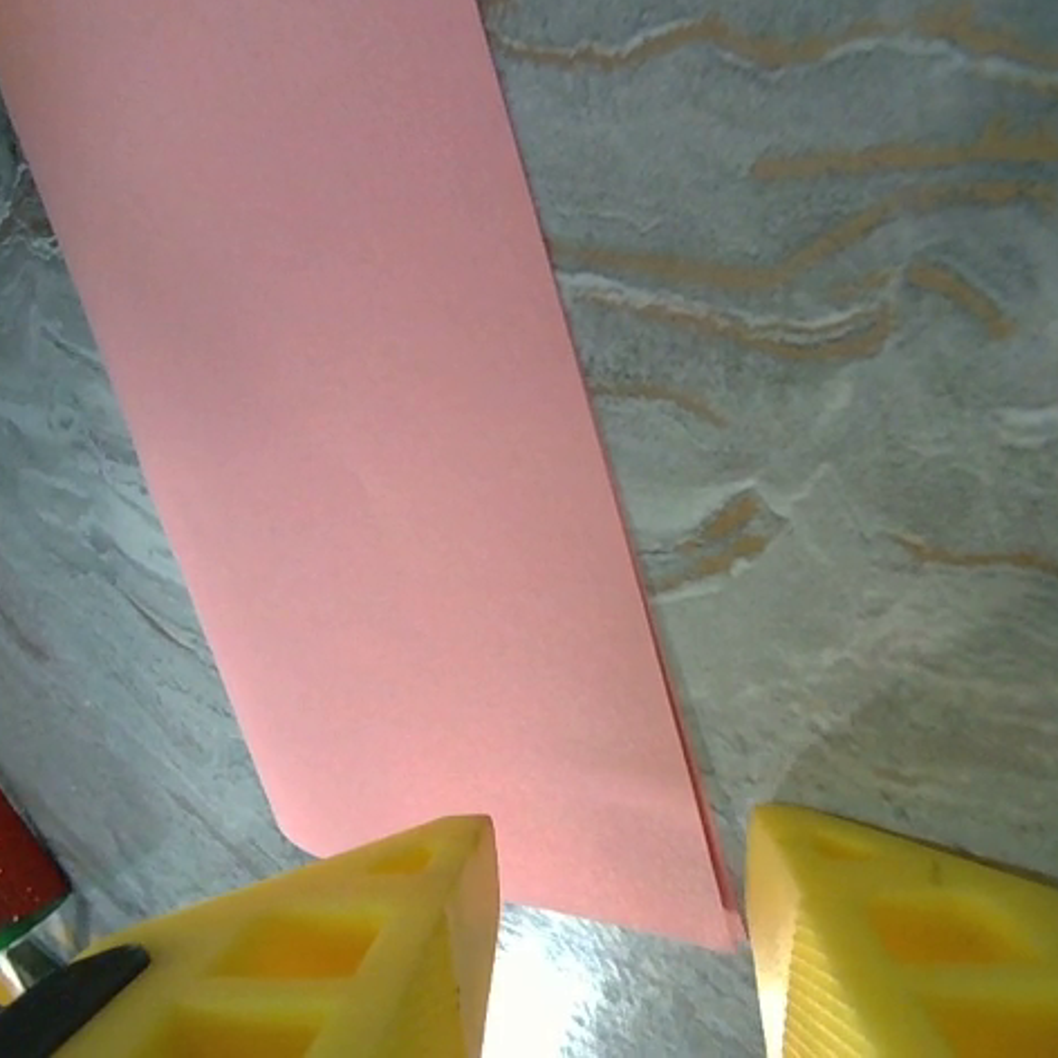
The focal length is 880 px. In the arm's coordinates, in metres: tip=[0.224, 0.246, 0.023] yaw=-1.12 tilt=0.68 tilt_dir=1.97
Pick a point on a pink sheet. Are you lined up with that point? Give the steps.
Pink sheet: at (281, 171)
Going straight down, the gripper lands at: (676, 804)
Gap right in the picture ≈ -0.054 m
Gap up in the picture ≈ 0.067 m
Picture right, in the arm's axes = (cos(yaw), sin(yaw)) = (cos(-1.12), sin(-1.12)) = (0.436, -0.900)
Picture up, in the arm's axes = (-sin(yaw), cos(yaw)) = (0.900, 0.436)
Move = gap right × picture right + gap up × picture up = -0.054 × (0.436, -0.900) + 0.067 × (0.900, 0.436) = (0.037, 0.078) m
Target = tip + move = (0.224, 0.246) + (0.037, 0.078) = (0.261, 0.324) m
Distance to move = √(0.037² + 0.078²) = 0.086 m
Lined up (within 0.02 m)? 0.086 ≥ 0.02, so no
